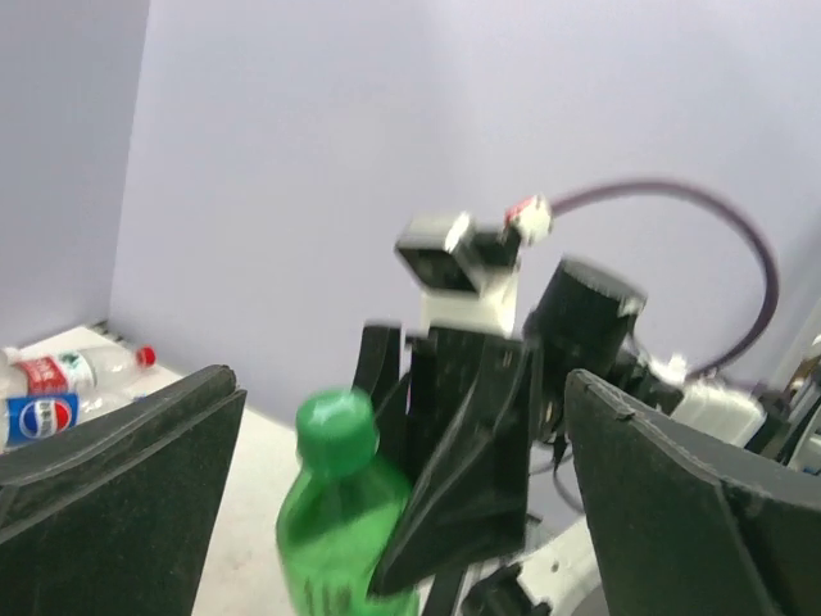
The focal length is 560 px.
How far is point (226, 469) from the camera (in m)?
0.141
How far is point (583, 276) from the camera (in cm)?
32.6
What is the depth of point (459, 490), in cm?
24.2
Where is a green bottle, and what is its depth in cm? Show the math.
Location: (343, 506)
Endpoints: (279, 509), (407, 500)
Size in the image = sqrt((407 - 279)^2 + (509 - 500)^2) = 128 px
Physical size: about 5.5 cm
Depth = focal length * physical size / size in the image = 560 * 5.5 / 128 = 24.1 cm
